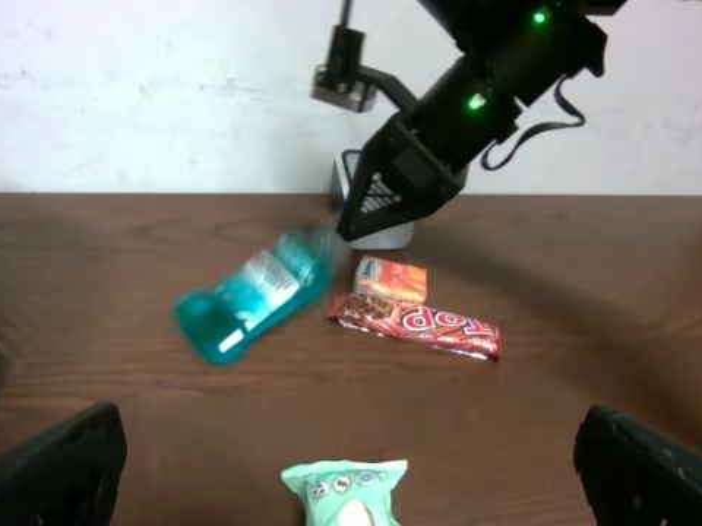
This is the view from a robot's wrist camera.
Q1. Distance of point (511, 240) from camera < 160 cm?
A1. yes

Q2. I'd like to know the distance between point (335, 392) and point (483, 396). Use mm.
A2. ~133 mm

